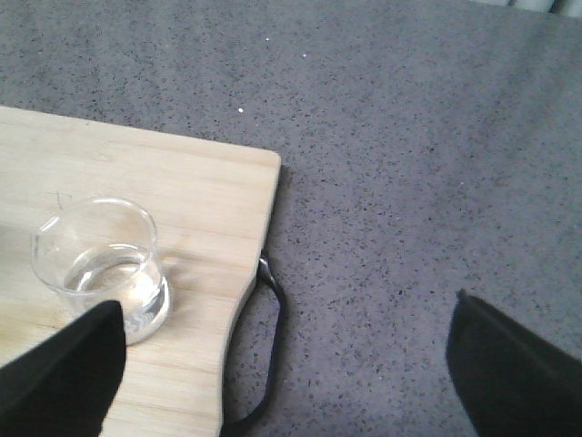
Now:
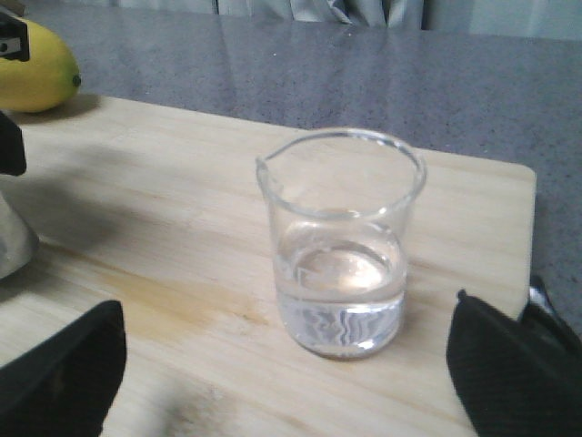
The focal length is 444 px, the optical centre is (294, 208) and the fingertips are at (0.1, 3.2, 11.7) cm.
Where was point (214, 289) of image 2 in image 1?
[24, 308]
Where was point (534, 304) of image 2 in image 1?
[262, 271]
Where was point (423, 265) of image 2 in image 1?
[189, 257]
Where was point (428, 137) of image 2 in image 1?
[213, 112]
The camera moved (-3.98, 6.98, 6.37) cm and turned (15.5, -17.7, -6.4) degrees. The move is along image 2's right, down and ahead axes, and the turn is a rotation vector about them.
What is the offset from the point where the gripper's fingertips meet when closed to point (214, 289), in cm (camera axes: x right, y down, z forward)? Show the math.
Same point in image 1: (24, 308)
Lens distortion: small
With the camera's turn undone = (24, 308) rotated by (-15.5, 17.7, 6.4) degrees = (157, 400)
Shift in y = 400 - 289 = 111 px
Pixels from centre = 400 - 208 = 192 px
Depth = (focal length * move down - pixels from centre * move ahead) / shift = (444 * 6.98 - 192 * 6.37) / 111 = (3099.12 - 1223.04) / 111 = 1876.08 / 111 = 16.9 cm
Right of the camera = (x - centre x) * depth / focal length = (214 - 294) * 16.9 / 444 = -3.0 cm
Down from the camera = (y - centre y) * depth / focal length = (289 - 208) * 16.9 / 444 = 3.1 cm
From the fingertips = (right, down, depth) - fingertips = (-3.0, 3.1, 16.9) - (0.1, 3.2, 11.7) = (-3.1, -0.1, 5.2) cm
Between the fingers? no
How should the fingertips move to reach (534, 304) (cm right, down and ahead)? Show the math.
Same point in image 1: (262, 271)
Lens distortion: small
With the camera's turn undone = (262, 271) rotated by (-15.5, 17.7, 6.4) degrees = (390, 409)
Shift in x = 390 - 534 = -144 px
Pixels from centre = 390 - 294 = 96 px
Depth = (focal length * move right - pixels from centre * move ahead) / shift = (444 * (-3.98) - 96 * 6.37) / (-144) = (-1767.12 - 611.52) / (-144) = -2378.64 / (-144) = 16.5 cm
Right of the camera = (x - centre x) * depth / focal length = (534 - 294) * 16.5 / 444 = 8.9 cm
Down from the camera = (y - centre y) * depth / focal length = (304 - 208) * 16.5 / 444 = 3.6 cm
From the fingertips = (right, down, depth) - fingertips = (8.9, 3.6, 16.5) - (0.1, 3.2, 11.7) = (8.8, 0.4, 4.8) cm
Between the fingers? no
